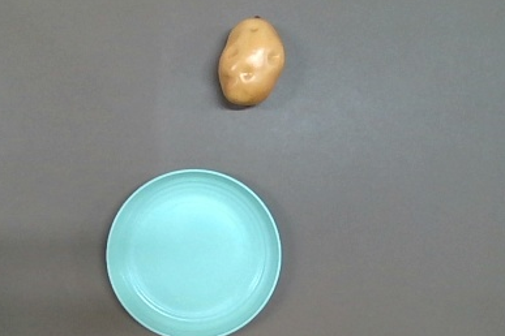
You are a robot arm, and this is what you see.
1. Planning a pinch grasp on the plate @ [193, 255]: how wide is it?
(1) 5.2 centimetres
(2) 8.1 centimetres
(3) 19.7 centimetres
(4) 12.7 centimetres
(3) 19.7 centimetres
